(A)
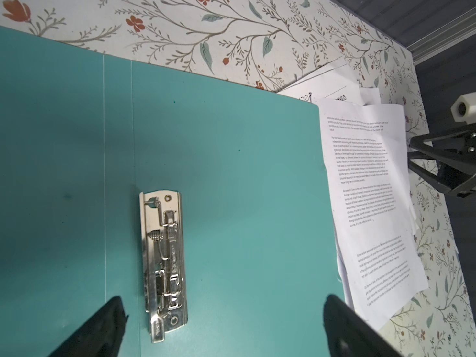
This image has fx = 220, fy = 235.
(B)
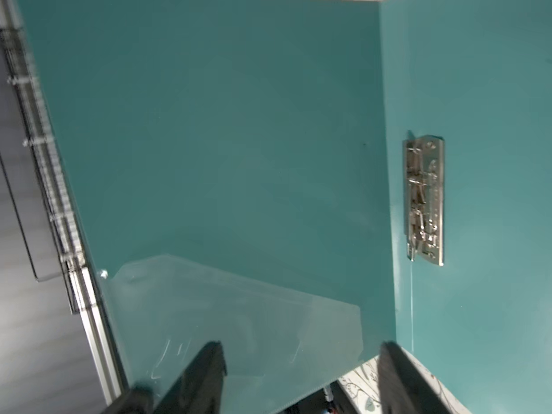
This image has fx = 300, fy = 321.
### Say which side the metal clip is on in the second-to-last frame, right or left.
Left.

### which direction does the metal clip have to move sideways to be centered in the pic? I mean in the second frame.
Left.

